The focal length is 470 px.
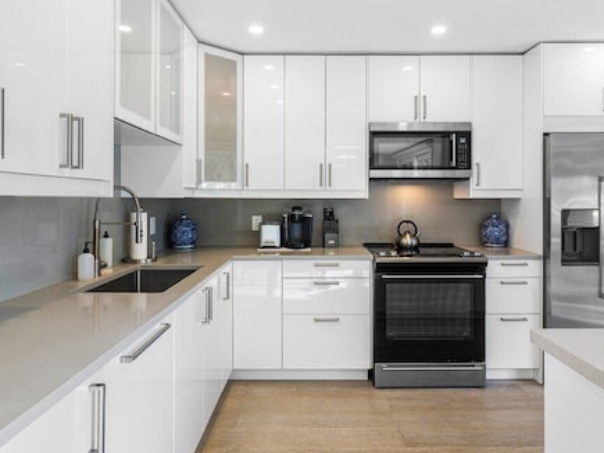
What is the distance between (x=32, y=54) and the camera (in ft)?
4.25

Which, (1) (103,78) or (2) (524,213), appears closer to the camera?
(1) (103,78)

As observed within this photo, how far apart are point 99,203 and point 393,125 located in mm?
2042

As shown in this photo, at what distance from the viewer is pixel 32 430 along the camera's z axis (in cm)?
90

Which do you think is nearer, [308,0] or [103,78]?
[103,78]

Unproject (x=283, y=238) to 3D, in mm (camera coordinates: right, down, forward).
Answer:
(-137, 89, 3601)

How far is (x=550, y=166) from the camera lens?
120 inches

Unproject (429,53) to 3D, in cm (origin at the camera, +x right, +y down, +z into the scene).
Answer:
(94, -127, 337)

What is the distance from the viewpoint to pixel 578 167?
119 inches

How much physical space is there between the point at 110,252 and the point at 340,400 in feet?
5.38

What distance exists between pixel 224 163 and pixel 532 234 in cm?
223

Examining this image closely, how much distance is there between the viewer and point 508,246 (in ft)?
11.8

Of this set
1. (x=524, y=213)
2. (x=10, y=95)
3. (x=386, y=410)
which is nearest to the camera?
(x=10, y=95)

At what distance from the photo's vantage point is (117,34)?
1.87m

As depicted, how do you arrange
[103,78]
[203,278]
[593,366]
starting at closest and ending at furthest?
[593,366] < [103,78] < [203,278]

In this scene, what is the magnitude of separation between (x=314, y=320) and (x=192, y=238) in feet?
3.67

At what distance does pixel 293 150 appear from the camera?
3406 millimetres

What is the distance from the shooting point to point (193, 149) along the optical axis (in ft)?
10.3

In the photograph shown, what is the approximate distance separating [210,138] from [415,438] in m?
2.27

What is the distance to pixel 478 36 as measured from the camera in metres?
3.05

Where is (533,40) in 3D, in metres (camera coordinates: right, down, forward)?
(1.58, -1.26, 3.11)

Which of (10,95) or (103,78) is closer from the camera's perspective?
(10,95)

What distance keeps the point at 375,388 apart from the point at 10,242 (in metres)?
2.32
